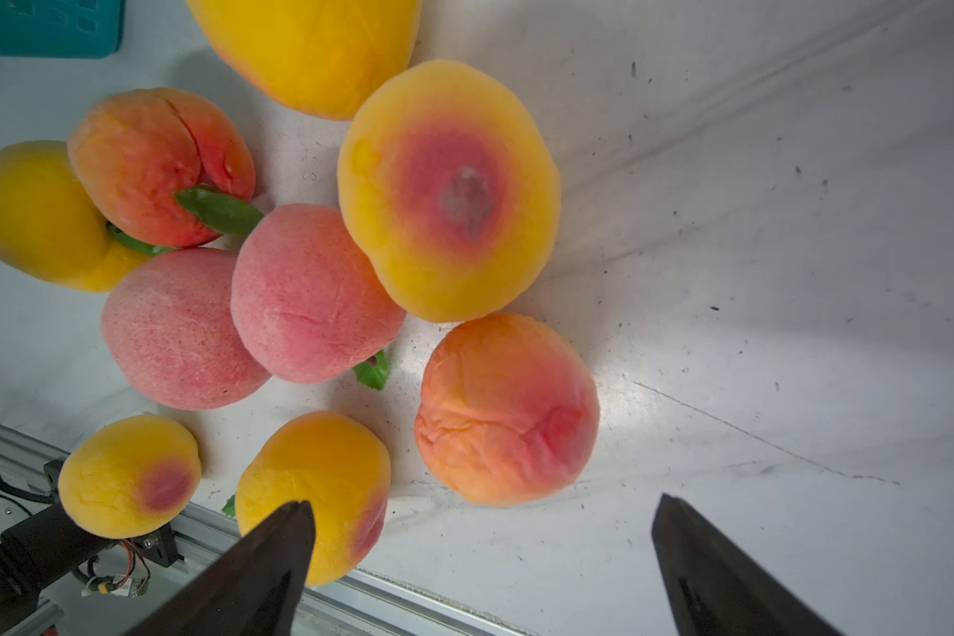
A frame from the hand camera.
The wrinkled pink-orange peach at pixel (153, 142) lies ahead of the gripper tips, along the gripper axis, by 10.2cm.
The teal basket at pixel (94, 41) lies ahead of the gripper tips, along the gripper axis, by 17.9cm.
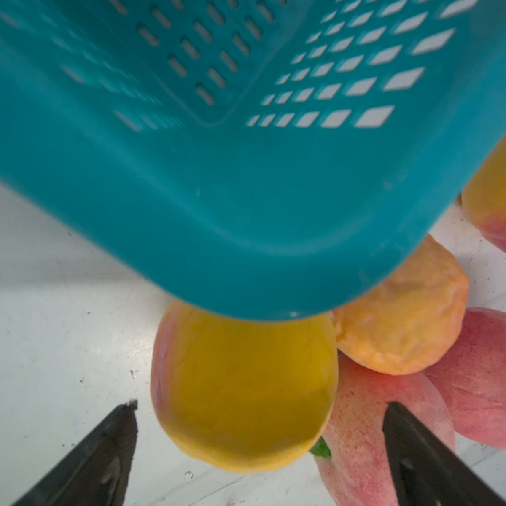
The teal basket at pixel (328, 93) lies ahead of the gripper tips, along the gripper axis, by 3.7cm.
